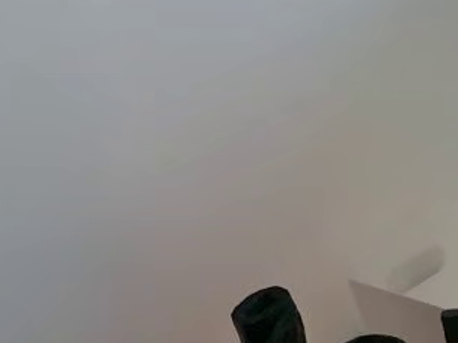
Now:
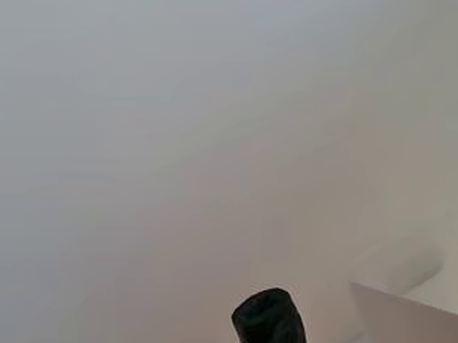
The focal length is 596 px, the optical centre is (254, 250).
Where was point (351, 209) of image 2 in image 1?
[351, 208]
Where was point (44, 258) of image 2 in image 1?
[43, 256]
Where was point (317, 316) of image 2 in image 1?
[316, 315]
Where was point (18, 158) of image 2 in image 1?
[17, 156]
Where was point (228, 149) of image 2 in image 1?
[227, 147]
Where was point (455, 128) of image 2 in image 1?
[455, 127]
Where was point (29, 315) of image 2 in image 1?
[28, 313]
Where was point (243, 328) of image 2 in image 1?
[243, 326]
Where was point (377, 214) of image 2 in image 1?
[376, 212]
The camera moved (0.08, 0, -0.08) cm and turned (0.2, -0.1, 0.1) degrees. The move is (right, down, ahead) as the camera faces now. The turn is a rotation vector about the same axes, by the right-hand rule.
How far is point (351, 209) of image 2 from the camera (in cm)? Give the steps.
In image 1: (351, 208)
Lens distortion: small
With the camera's turn undone = (351, 208) rotated by (-0.2, 0.1, -0.1) degrees = (352, 210)
Disparity in x = 352 - 351 = 1 px, too small to triangulate
Depth ~ 62.2 cm
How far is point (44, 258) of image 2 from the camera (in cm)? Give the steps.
In image 1: (43, 256)
Lens distortion: small
With the camera's turn undone = (43, 256) rotated by (-0.2, 0.1, -0.1) degrees = (44, 258)
Disparity in x = 44 - 44 = 0 px, too small to triangulate
Depth ~ 47.9 cm
